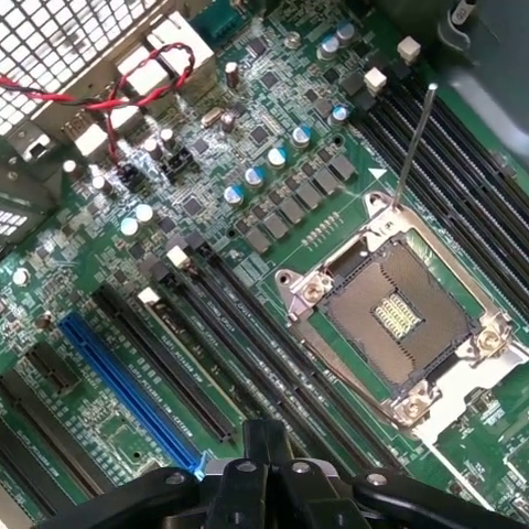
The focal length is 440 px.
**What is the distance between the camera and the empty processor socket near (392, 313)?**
203 mm from the camera.

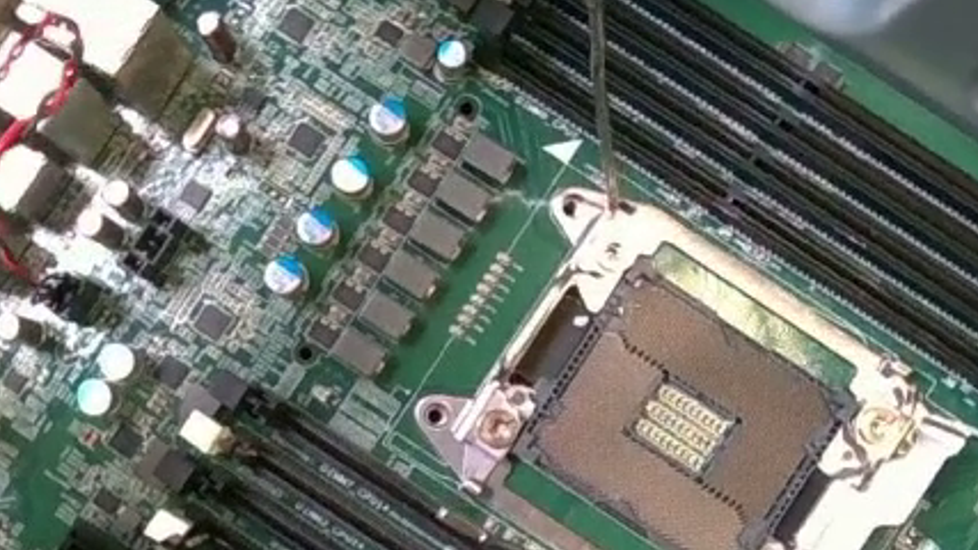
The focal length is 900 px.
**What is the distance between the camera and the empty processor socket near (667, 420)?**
203 mm from the camera.

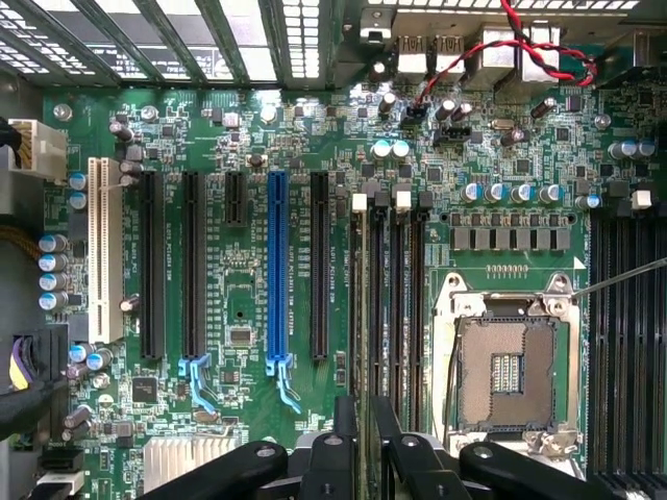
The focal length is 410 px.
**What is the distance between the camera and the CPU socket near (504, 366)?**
209 mm from the camera.

